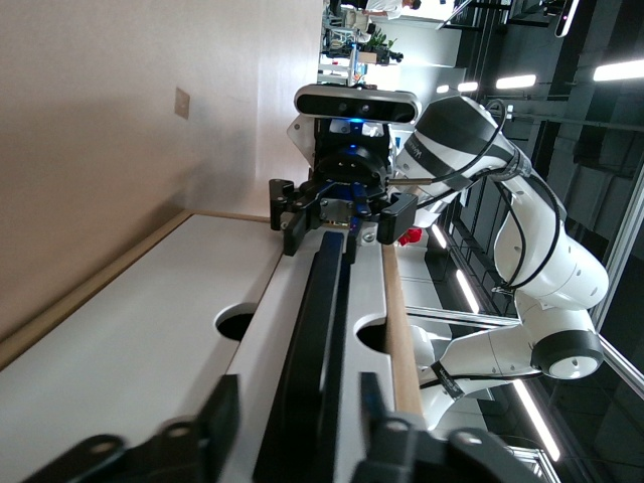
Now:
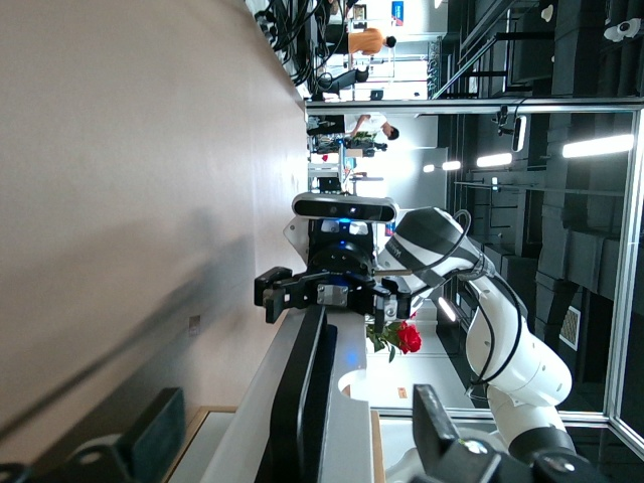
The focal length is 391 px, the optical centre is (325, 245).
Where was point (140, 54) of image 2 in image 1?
out of view
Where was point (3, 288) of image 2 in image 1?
out of view
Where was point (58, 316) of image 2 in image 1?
out of view
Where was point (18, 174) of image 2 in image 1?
out of view
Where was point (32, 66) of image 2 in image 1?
out of view
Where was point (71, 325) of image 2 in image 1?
out of view
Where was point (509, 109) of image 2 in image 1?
out of view
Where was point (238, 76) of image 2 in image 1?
out of view
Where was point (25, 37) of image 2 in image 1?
out of view
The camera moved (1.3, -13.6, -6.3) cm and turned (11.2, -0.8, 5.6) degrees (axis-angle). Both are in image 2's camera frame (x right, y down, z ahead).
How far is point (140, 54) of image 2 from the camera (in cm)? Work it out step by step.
In image 1: out of view, so can't triangulate
Depth by eye ≈ 32.2 cm
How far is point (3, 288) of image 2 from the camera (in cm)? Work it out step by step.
In image 1: out of view, so can't triangulate
Depth by eye ≈ 19.6 cm
